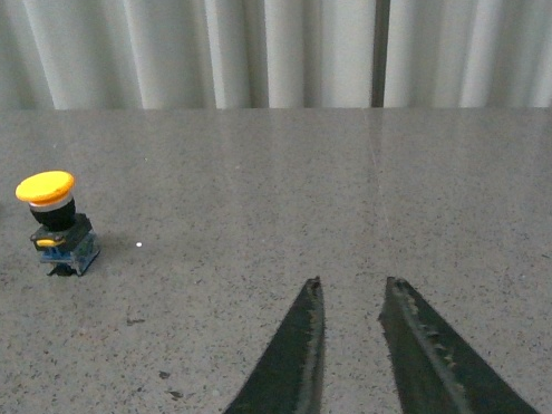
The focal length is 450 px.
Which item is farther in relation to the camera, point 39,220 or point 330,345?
point 39,220

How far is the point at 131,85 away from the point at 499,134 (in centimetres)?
55.6

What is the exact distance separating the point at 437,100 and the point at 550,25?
18.1cm

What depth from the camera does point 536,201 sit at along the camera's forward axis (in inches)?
16.48

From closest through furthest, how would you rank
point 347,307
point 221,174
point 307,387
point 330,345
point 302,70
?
point 307,387 < point 330,345 < point 347,307 < point 221,174 < point 302,70

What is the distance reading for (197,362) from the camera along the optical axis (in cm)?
28.2

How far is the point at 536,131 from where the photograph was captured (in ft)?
1.853

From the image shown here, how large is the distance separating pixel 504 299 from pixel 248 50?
51.7 cm

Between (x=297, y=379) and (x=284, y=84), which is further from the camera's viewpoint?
(x=284, y=84)

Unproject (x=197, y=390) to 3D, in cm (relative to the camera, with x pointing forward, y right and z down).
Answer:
(26.5, -4.5, 10.7)

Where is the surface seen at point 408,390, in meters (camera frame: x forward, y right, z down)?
(0.081, 0.024, 0.034)

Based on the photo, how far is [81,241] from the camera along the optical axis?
356 mm

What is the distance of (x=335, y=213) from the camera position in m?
0.415

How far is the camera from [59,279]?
0.354 meters

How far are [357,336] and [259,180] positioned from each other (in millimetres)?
229

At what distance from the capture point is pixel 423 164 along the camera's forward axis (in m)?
0.492

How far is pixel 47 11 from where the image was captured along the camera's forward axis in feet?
2.100

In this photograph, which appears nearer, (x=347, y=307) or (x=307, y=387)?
(x=307, y=387)

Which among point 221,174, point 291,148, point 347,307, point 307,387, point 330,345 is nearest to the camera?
point 307,387

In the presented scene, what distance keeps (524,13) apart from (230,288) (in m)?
0.569

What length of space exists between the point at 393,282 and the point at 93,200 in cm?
42.0

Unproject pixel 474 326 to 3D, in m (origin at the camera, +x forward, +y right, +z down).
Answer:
(0.292, 0.134, 0.080)

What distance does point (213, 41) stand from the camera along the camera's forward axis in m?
0.646
